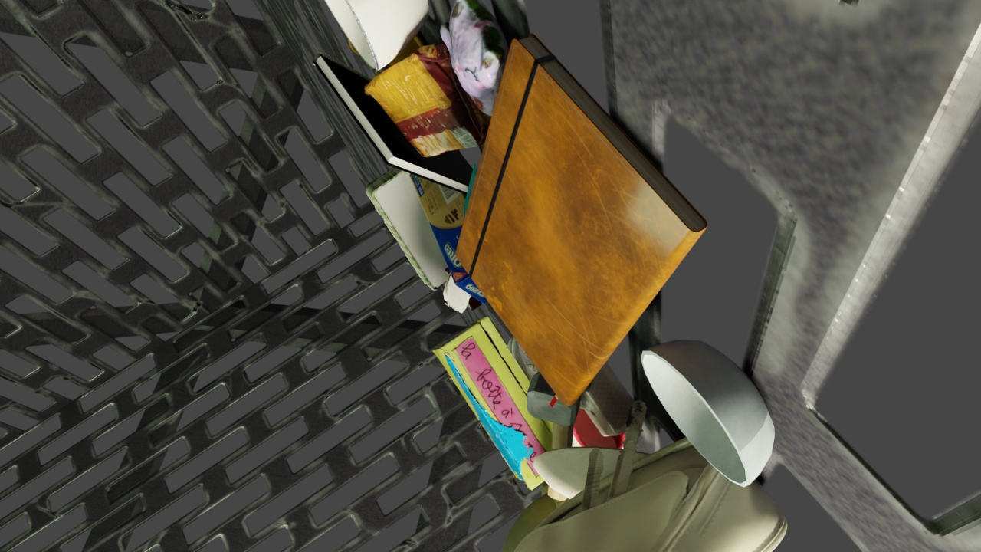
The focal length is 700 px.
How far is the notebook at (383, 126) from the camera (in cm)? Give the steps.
Edges: (314, 64), (468, 186)
True size ~ 21.2 cm
Apparent size = sqrt((468 - 314)**2 + (186 - 64)**2) = 196 px
Depth = focal length * true size / apparent size = 700 * 21.2 / 196 = 75.7 cm
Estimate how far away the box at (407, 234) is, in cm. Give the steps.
Edges: (381, 177), (445, 282)
True size ~ 19.8 cm
Apparent size = sqrt((445 - 381)**2 + (282 - 177)**2) = 123 px
Depth = focal length * true size / apparent size = 700 * 19.8 / 123 = 112.7 cm
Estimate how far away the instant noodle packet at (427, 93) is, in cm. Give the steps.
Edges: (414, 52), (472, 147)
True size ~ 10.2 cm
Apparent size = sqrt((472 - 414)**2 + (147 - 52)**2) = 111 px
Depth = focal length * true size / apparent size = 700 * 10.2 / 111 = 64.3 cm
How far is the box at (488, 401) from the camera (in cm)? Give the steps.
Edges: (452, 339), (544, 482)
True size ~ 22.8 cm
Apparent size = sqrt((544 - 452)**2 + (482 - 339)**2) = 170 px
Depth = focal length * true size / apparent size = 700 * 22.8 / 170 = 93.9 cm
